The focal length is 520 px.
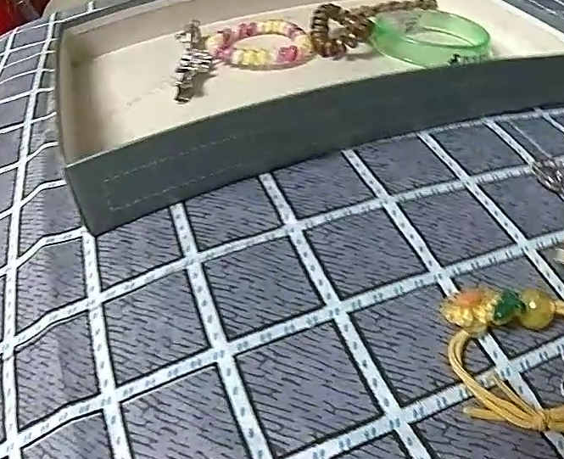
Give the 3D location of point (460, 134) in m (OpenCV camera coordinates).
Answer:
(0.084, -0.049, 0.244)

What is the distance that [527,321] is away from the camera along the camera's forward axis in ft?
0.513

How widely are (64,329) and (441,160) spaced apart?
6.71 inches

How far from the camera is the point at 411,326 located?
161 millimetres

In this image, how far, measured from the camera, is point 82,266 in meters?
0.197

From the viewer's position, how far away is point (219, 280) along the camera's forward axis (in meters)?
0.183

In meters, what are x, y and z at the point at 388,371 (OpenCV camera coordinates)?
(0.032, 0.042, 0.150)

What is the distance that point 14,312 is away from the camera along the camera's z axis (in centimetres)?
18.6

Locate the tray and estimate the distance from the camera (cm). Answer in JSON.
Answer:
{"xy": [333, 116], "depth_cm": 22.1}

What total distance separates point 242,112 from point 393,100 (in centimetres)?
7.0

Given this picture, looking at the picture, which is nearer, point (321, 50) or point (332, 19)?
point (321, 50)

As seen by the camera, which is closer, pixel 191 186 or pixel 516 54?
pixel 191 186

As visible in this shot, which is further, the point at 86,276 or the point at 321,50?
the point at 321,50

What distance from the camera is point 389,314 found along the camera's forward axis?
6.52 inches

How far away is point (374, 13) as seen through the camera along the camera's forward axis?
333 mm

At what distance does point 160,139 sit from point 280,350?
9.3 cm

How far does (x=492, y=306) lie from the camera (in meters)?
0.156

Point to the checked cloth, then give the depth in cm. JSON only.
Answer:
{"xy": [89, 370], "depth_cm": 16.2}

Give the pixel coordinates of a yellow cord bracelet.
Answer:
(533,361)

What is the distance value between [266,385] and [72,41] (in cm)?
30.3
